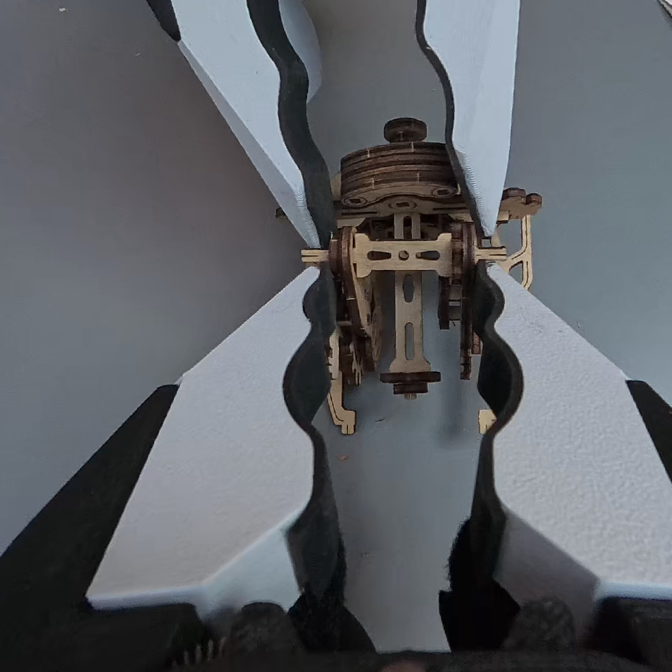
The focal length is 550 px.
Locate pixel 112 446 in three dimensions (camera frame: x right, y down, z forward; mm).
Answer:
(-32, 16, 88)

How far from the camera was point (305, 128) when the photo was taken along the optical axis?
14.3 cm

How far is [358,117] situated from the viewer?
0.767ft

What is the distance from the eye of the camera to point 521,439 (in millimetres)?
80

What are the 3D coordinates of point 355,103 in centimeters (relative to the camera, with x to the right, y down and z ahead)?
(1.0, -10.1, 23.6)

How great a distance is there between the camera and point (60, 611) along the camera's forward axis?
67 millimetres

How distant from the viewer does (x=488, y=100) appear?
11.9cm

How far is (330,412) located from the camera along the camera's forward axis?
0.18 metres

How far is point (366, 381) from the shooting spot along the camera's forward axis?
195 millimetres

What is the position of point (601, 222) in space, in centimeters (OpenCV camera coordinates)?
(10.6, -4.5, 20.4)

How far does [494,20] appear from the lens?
111 mm

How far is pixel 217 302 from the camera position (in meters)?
0.21
